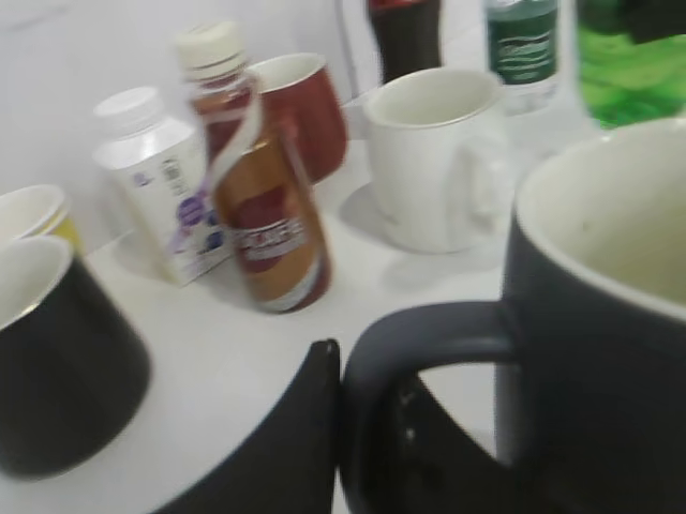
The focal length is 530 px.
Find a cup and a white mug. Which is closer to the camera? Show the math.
Cup: pixel (75, 368), depth ≈ 24.6 cm
White mug: pixel (440, 149), depth ≈ 28.6 cm
Compare the depths: 24.6 < 28.6
Closer to the camera: cup
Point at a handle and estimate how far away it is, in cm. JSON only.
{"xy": [411, 342], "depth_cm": 9.3}
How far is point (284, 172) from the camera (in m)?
0.27
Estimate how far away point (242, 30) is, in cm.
45.7
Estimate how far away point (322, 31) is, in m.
0.51
